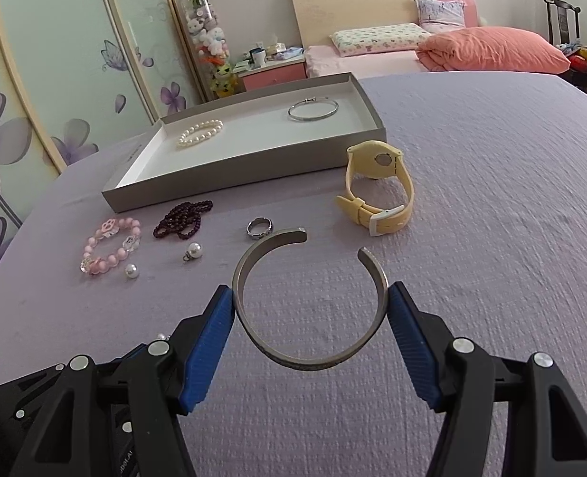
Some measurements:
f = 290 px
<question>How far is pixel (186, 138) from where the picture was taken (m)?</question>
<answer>0.411 m</answer>
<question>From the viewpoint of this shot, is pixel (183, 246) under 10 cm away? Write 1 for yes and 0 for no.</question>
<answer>0</answer>
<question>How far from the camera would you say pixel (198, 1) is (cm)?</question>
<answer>146.7 cm</answer>
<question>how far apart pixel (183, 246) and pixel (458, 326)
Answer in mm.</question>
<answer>224 mm</answer>
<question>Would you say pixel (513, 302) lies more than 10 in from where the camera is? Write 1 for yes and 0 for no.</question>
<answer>0</answer>
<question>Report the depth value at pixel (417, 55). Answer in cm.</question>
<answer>129.8 cm</answer>
